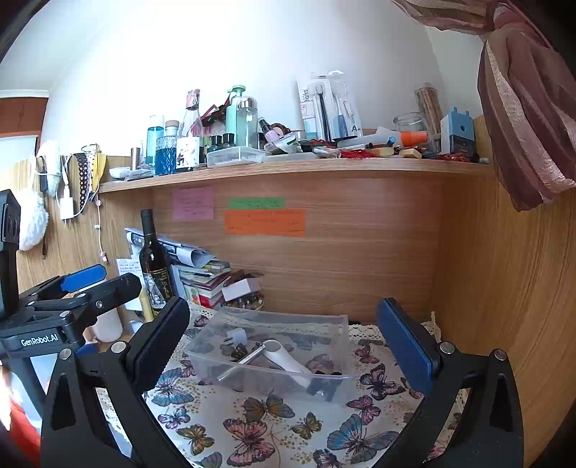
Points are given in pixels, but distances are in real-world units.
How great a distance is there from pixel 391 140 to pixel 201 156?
30.9 centimetres

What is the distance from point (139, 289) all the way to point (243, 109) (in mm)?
373

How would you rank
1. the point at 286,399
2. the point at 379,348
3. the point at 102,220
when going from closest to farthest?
the point at 286,399
the point at 379,348
the point at 102,220

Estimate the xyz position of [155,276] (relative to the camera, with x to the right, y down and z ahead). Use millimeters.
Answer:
(-271, 79, 417)

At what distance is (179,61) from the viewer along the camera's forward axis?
504 millimetres

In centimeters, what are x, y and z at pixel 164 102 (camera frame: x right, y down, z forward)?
(-38.3, -44.6, 55.1)

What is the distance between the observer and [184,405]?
254mm

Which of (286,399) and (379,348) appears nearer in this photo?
(286,399)

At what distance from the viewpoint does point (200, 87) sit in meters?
0.51

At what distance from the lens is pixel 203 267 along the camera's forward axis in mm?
528

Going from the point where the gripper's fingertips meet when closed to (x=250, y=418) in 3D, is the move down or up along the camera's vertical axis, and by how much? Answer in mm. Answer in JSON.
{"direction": "down", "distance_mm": 226}

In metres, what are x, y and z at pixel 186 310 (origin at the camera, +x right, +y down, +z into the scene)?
(-0.049, 0.037, 0.103)

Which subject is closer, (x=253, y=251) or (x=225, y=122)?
(x=225, y=122)

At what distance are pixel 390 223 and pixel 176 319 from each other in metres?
0.46

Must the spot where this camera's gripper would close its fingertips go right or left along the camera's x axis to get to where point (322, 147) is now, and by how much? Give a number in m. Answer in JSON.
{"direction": "right", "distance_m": 0.051}

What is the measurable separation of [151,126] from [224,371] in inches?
21.76

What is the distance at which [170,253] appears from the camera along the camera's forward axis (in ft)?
1.55

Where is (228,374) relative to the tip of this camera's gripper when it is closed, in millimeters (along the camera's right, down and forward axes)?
(-84, 172, 160)

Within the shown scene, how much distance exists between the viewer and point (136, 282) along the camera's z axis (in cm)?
13.3

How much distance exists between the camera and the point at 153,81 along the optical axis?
543 millimetres

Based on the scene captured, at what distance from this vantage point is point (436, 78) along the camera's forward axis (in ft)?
1.10

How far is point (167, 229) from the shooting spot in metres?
0.62

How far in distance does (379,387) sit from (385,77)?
64.2cm

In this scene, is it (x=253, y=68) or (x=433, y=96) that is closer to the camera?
(x=433, y=96)

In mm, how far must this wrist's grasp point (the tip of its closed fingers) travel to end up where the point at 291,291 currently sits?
427

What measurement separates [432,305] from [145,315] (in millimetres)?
710

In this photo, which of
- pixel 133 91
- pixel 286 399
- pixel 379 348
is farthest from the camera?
pixel 133 91
